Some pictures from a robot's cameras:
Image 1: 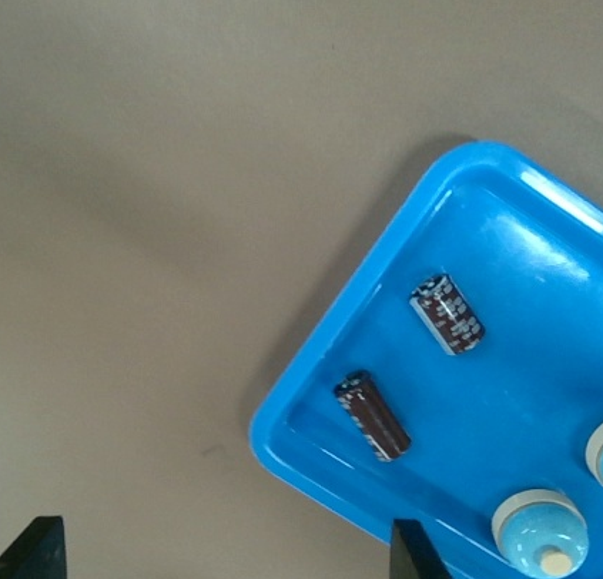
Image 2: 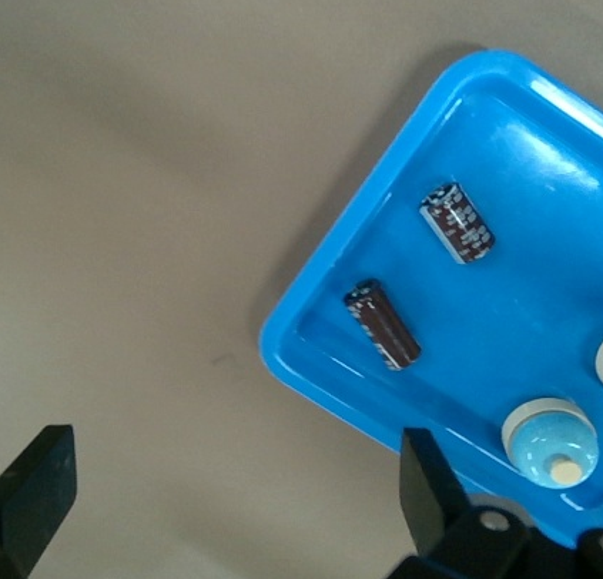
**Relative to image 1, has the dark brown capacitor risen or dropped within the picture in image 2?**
risen

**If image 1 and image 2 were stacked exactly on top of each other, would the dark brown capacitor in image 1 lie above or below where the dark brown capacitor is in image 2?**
below

